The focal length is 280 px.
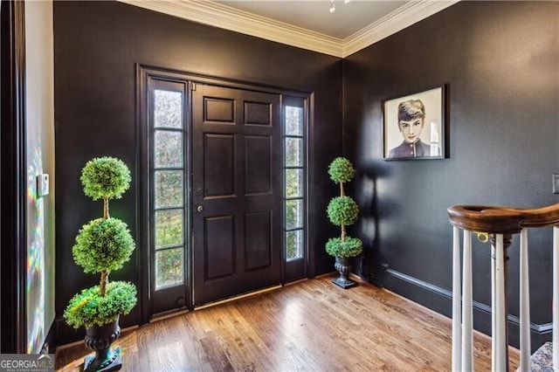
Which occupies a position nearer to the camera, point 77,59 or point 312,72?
point 77,59

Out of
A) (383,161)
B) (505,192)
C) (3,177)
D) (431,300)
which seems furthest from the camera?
(383,161)

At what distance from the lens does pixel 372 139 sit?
124 inches

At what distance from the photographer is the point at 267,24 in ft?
9.60

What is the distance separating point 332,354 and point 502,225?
159cm

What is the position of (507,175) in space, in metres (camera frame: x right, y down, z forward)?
(1.68, -0.07, 2.07)

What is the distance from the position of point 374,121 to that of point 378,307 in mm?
1930

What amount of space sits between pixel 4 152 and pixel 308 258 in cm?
278

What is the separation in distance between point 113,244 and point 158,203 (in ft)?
2.30

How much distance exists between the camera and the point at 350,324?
237 cm

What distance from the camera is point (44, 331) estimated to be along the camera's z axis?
6.10 ft

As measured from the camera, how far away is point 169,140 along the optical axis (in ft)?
8.28

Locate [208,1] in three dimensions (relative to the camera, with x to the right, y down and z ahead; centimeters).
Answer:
(-65, -169, 256)

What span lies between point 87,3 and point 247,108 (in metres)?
1.50

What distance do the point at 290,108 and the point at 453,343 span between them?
264cm

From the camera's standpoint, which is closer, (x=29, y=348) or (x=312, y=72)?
(x=29, y=348)

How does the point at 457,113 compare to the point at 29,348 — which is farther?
the point at 457,113

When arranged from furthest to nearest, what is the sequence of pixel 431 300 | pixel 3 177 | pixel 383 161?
1. pixel 383 161
2. pixel 431 300
3. pixel 3 177

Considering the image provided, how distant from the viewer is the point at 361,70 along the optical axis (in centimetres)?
325

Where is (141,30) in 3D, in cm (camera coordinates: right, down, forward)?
(-118, -132, 238)

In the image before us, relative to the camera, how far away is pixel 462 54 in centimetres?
231

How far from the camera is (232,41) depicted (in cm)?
279

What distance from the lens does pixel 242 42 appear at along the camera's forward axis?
284 cm
